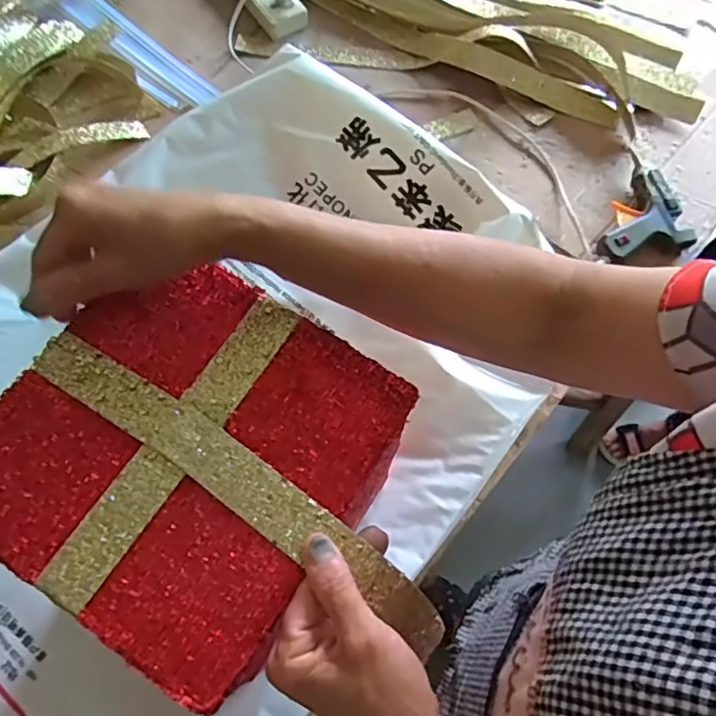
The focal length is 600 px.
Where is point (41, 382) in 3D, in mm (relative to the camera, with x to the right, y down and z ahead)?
(-187, 15, 352)

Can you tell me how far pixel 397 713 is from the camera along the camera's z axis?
276mm

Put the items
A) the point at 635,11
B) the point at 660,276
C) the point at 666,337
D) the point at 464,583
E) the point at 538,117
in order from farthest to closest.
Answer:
1. the point at 464,583
2. the point at 635,11
3. the point at 538,117
4. the point at 660,276
5. the point at 666,337

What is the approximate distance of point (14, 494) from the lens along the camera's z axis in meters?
0.330

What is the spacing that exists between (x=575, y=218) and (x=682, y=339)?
478 mm

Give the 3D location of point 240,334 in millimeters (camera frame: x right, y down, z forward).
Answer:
(-72, -14, 366)

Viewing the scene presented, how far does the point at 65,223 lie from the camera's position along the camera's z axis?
0.324 m

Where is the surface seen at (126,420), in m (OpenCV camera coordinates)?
(-0.133, 0.036, 0.343)

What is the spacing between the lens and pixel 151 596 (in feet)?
1.019

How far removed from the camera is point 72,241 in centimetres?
32.5

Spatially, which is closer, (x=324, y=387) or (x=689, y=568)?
(x=689, y=568)

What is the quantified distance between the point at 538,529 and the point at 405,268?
3.635ft

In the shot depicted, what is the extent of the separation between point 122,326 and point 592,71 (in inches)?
27.31

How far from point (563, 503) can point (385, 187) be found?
0.906 metres

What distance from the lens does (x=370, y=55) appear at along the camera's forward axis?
0.819 metres

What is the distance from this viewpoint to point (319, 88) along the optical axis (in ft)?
2.176

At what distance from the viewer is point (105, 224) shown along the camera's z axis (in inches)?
12.49

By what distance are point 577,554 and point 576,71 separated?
0.720 m

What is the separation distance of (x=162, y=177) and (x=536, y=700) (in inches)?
23.79

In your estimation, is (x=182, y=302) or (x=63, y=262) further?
(x=182, y=302)

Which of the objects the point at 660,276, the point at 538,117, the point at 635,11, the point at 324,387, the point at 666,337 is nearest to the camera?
the point at 666,337

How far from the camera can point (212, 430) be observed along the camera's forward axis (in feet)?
1.114

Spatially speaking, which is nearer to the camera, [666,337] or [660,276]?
[666,337]
